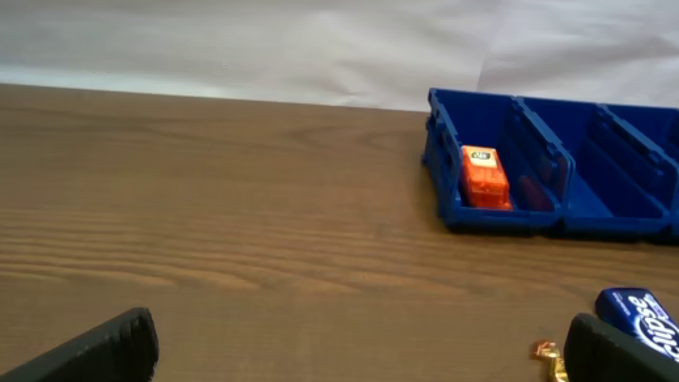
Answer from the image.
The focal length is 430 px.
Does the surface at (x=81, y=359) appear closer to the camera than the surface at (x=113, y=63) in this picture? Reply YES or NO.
YES

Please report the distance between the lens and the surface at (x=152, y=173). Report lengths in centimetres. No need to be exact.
44 cm

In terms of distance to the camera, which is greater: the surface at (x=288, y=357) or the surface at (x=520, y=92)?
the surface at (x=520, y=92)

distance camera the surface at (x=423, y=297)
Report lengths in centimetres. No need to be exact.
32 cm

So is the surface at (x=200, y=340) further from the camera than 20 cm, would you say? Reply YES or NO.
YES

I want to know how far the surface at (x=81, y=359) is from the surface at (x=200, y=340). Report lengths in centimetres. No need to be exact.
22 cm

